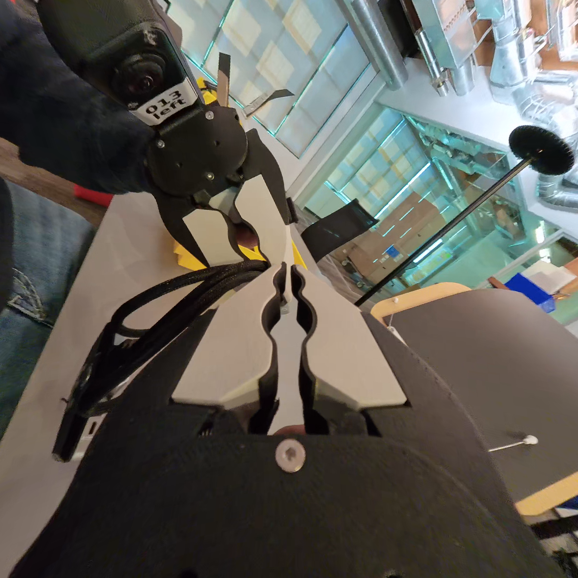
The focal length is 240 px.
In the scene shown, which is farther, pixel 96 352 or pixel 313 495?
pixel 96 352

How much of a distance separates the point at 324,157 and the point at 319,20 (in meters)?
1.92

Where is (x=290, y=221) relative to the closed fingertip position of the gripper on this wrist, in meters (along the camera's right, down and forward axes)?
(0.000, -0.041, 0.050)

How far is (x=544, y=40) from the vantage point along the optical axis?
216.9cm

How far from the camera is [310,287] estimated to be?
11.0 cm

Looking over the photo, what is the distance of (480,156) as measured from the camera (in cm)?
390.6

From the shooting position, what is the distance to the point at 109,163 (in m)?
0.24

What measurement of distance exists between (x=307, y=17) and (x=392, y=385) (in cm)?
558.3

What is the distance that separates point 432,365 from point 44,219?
61.8 centimetres

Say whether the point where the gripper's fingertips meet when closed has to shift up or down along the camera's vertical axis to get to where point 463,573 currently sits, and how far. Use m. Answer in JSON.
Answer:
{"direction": "down", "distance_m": 0.058}

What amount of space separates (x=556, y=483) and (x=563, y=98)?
3657 millimetres

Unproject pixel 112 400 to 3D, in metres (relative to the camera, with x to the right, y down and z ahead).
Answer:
(-0.119, 0.076, 0.164)

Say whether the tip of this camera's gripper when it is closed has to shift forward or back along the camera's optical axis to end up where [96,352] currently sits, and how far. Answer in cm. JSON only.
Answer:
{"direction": "forward", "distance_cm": 2.6}

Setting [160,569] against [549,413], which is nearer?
[160,569]

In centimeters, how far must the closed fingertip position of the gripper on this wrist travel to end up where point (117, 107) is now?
23.8

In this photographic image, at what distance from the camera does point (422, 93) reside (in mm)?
3757

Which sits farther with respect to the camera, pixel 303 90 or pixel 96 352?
pixel 303 90

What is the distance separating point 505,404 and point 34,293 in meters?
0.64

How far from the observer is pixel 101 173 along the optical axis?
255 millimetres

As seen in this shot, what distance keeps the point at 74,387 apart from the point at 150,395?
0.16 meters

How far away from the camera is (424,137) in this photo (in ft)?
15.78

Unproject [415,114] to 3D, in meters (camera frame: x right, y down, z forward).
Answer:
(1.965, -2.713, 3.765)

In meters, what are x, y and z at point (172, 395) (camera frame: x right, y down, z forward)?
(-0.031, 0.028, 0.065)

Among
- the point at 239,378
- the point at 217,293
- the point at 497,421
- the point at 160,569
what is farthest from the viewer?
the point at 497,421

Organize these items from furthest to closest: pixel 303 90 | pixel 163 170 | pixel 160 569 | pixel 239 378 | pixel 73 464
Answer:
pixel 303 90
pixel 73 464
pixel 163 170
pixel 239 378
pixel 160 569

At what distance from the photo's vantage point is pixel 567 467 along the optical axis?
0.31 m

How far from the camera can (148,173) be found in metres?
0.20
